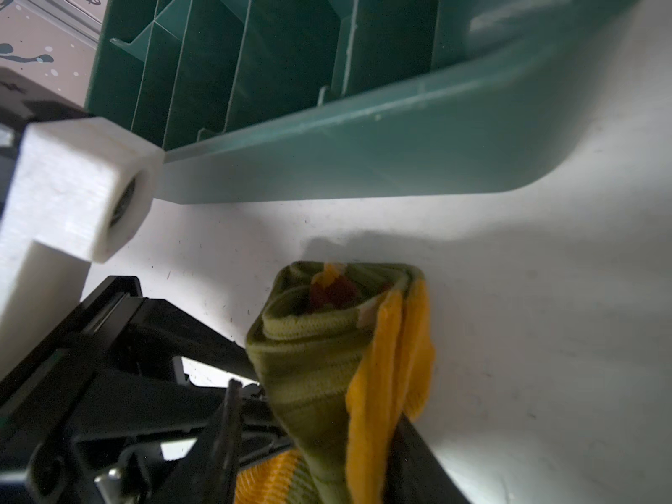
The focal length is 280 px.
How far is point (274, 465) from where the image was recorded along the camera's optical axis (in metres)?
0.130

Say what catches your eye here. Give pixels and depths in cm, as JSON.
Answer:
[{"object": "socks", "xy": [312, 362], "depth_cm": 9.7}, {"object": "dark green compartmented tray", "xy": [342, 144], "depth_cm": 7.4}]

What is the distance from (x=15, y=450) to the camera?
2.60 inches

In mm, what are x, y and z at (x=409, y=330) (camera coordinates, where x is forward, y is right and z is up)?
(91, 22, -23)

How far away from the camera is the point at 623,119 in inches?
3.88

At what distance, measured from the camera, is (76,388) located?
82 millimetres

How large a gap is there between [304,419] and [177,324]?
68mm

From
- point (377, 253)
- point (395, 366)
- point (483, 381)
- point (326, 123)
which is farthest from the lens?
point (377, 253)

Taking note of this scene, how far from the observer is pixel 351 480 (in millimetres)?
72

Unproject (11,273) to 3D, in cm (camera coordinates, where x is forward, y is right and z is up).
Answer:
(6.5, -8.4, -0.5)

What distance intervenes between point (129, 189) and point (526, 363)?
136 mm

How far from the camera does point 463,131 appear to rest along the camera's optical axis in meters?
0.063

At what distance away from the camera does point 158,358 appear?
116 mm

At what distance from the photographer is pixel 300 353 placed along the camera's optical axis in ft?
0.319

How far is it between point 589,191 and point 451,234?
43mm

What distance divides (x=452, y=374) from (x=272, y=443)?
0.077 metres

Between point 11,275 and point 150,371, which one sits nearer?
point 11,275

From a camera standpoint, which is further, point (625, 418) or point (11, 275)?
point (625, 418)
